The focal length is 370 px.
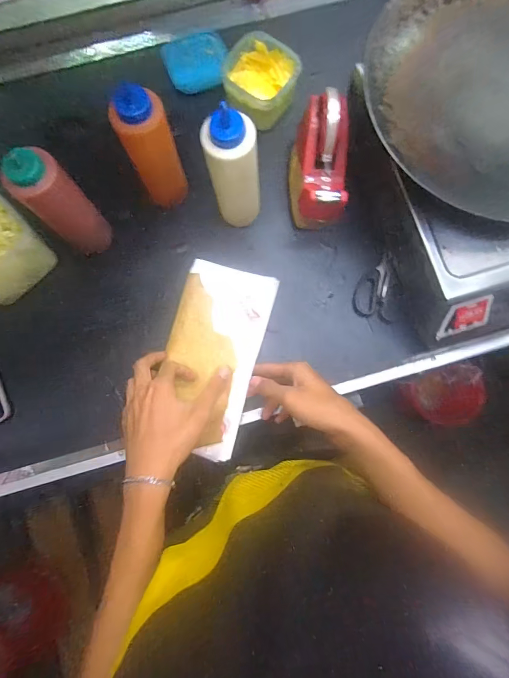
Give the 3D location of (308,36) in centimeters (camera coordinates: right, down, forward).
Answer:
(8.9, -49.9, 61.9)

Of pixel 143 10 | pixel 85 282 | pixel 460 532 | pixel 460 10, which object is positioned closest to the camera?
pixel 460 532

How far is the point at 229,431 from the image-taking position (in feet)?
1.659

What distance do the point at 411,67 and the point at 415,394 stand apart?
1.012 metres

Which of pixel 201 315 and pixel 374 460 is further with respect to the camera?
pixel 201 315

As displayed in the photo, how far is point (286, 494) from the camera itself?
0.359 metres

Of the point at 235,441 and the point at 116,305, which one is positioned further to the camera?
the point at 116,305

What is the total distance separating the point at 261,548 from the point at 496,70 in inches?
23.28

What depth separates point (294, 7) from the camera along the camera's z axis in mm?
616

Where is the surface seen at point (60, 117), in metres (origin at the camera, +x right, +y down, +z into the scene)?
(-0.340, -0.388, 0.658)

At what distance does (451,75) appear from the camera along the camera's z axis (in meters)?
0.447

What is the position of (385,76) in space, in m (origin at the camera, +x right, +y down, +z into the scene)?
(0.152, -0.306, 0.436)

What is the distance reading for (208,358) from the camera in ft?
1.724

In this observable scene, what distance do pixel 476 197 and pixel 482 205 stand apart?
0.011 metres

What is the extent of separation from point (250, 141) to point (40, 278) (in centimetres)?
37.0

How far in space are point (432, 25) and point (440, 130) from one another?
136 millimetres

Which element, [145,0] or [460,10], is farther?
[145,0]

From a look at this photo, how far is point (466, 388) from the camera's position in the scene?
1222 mm

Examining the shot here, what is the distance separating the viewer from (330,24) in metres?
0.616

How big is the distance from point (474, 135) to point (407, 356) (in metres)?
0.278

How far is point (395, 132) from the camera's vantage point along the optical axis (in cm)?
42.6

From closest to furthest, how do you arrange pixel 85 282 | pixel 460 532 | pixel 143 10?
pixel 460 532, pixel 85 282, pixel 143 10

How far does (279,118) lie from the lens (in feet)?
1.870
